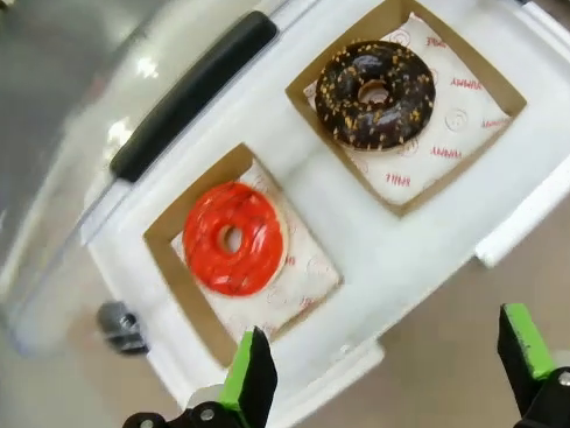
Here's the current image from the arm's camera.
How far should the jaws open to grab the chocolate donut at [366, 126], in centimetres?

9 cm

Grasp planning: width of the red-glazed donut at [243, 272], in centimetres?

9 cm

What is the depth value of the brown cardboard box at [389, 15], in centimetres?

32 cm

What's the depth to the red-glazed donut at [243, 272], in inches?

12 in

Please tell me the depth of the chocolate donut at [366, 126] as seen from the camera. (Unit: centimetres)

30 cm

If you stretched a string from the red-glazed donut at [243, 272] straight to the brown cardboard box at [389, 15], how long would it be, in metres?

0.24 m

